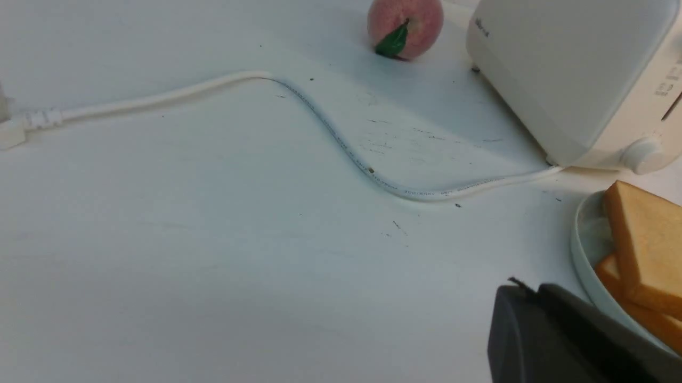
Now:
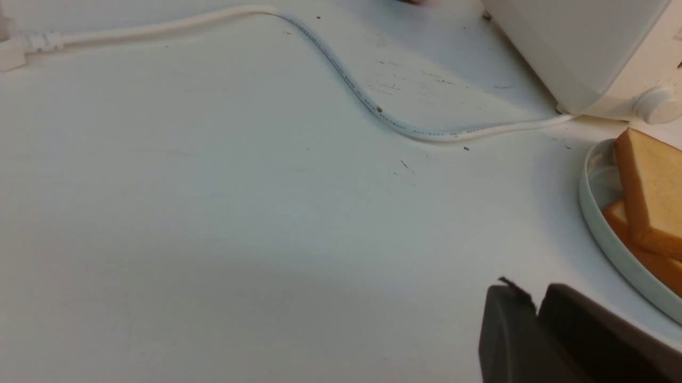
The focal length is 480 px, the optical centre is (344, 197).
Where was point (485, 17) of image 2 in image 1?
[473, 70]
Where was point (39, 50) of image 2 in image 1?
[39, 127]
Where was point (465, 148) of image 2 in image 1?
[457, 205]
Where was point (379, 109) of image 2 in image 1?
[371, 170]
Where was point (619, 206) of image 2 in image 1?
[611, 261]
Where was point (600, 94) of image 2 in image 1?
[587, 148]
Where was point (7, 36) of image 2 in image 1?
[8, 116]
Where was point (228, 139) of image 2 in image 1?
[223, 208]
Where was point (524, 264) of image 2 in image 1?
hidden
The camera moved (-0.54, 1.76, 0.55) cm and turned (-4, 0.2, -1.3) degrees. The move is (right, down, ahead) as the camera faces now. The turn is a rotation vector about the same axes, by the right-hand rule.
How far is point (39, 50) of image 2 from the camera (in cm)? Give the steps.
Same point in image 1: (39, 127)
Lens distortion: small
With the camera's turn undone = (39, 127) rotated by (4, -0.2, 1.3) degrees = (35, 85)
Shift in y = 85 - 50 = 35 px
Pixels from centre = 85 - 197 = -112 px
Depth = (focal length * move down - pixels from centre * move ahead) / shift = (480 * 1.76 - (-112) * 0.55) / 35 = (844.8 - (-61.6)) / 35 = 906.4 / 35 = 25.9 cm
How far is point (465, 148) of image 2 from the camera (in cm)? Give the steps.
Same point in image 1: (457, 205)
Lens distortion: small
With the camera's turn undone = (457, 205) rotated by (4, -0.2, 1.3) degrees = (456, 174)
Shift in y = 174 - 148 = 26 px
Pixels from centre = 174 - 197 = -23 px
Depth = (focal length * move down - pixels from centre * move ahead) / shift = (480 * 1.76 - (-23) * 0.55) / 26 = (844.8 - (-12.65)) / 26 = 857.45 / 26 = 33.0 cm
